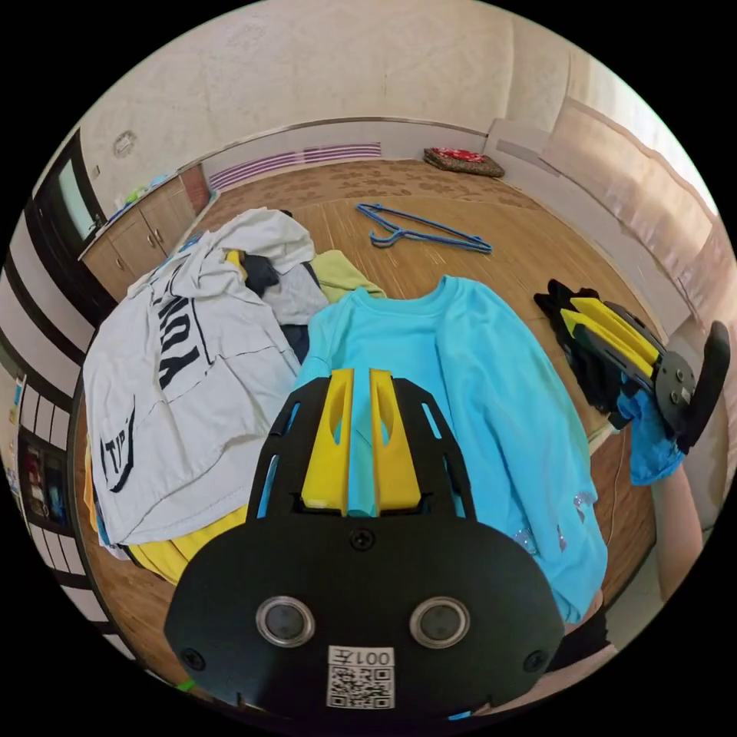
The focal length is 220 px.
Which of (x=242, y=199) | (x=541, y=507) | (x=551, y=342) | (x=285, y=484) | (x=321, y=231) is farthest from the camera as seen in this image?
(x=242, y=199)

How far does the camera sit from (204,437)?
0.833 feet

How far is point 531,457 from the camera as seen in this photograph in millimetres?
258

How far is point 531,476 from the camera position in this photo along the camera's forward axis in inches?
9.71

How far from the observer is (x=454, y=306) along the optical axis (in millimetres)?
395

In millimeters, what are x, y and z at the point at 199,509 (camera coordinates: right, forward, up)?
(-245, 214, -195)

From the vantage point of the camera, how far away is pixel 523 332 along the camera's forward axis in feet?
1.216

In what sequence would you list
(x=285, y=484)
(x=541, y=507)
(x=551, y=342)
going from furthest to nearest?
(x=551, y=342)
(x=541, y=507)
(x=285, y=484)

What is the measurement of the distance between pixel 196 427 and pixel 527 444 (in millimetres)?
503

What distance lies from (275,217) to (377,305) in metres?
0.269

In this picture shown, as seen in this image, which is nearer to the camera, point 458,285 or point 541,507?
point 541,507

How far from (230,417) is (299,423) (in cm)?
23.6

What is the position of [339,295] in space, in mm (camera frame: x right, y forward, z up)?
(-64, 429, 161)

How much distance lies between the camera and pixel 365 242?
1.918ft

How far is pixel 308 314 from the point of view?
390 mm

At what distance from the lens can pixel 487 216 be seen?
2.510 ft

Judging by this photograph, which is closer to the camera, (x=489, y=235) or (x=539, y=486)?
(x=539, y=486)

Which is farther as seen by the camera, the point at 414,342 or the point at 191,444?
the point at 414,342

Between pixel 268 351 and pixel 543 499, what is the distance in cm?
48.1

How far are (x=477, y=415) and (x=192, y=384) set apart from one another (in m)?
0.461

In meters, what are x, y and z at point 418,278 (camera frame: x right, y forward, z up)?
(0.118, 0.502, 0.238)

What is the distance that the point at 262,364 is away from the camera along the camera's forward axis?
0.302 metres
